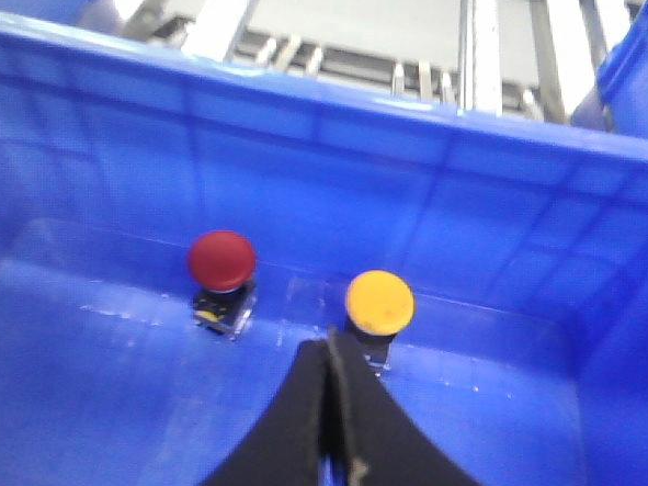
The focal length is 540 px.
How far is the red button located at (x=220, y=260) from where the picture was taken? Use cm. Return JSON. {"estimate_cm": 29.5}
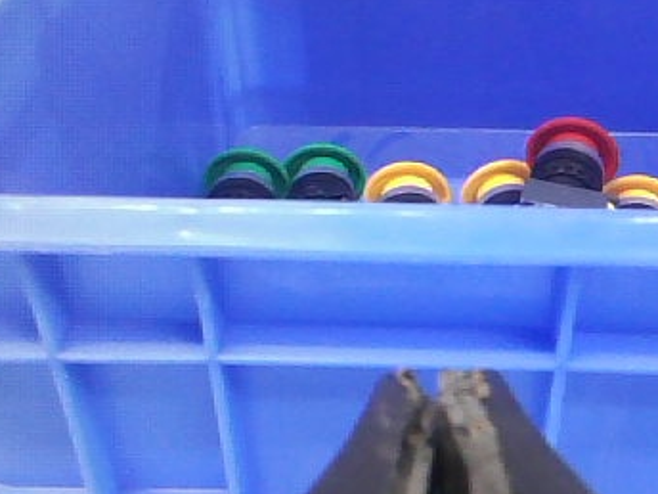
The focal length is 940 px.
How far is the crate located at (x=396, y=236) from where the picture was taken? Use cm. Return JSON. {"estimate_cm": 15.4}
